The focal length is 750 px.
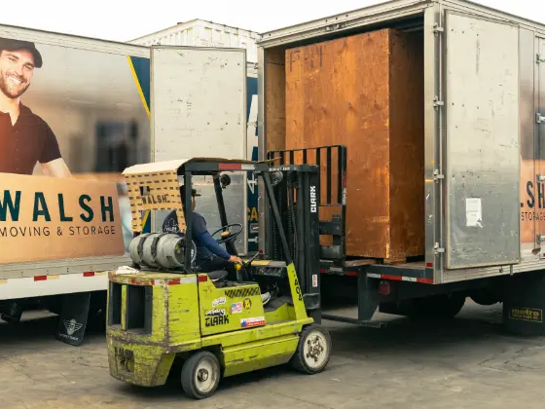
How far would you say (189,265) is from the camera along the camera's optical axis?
241 inches

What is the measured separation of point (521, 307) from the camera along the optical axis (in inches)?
345

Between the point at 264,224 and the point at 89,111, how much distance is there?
2.41m

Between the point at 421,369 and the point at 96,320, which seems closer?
the point at 421,369

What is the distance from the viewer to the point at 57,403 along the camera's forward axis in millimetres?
6022

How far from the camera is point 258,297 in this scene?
6.60 m

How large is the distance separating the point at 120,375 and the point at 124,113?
11.9ft

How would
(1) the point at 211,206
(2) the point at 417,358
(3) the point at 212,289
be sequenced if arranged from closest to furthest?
1. (3) the point at 212,289
2. (2) the point at 417,358
3. (1) the point at 211,206

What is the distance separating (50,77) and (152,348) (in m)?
3.78

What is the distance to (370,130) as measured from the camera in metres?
7.49

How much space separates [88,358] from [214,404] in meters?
2.37

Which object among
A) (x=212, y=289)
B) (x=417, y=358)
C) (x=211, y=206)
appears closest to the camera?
(x=212, y=289)

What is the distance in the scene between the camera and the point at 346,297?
8.16 meters

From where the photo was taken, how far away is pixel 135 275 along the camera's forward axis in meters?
6.27

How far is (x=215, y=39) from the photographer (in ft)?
44.6

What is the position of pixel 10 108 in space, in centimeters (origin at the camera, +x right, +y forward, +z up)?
(-283, 796, 103)

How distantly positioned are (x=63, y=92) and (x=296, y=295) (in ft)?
12.0

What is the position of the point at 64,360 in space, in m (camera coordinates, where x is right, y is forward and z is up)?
(-2.17, 7.75, -1.63)

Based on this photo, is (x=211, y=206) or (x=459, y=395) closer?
(x=459, y=395)

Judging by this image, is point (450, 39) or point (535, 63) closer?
point (450, 39)

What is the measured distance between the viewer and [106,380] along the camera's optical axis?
22.4ft

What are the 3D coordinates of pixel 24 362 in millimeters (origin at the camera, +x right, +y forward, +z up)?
(-2556, 7622, -1632)

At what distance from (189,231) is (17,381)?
90.0 inches
